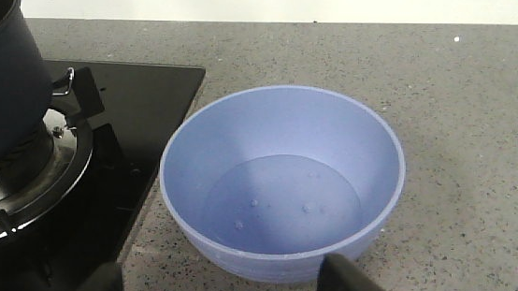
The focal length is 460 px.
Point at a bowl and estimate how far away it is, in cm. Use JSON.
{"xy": [281, 176], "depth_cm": 34.6}
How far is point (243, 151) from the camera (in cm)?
34.6
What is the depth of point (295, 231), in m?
0.316
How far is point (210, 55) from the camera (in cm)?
50.3
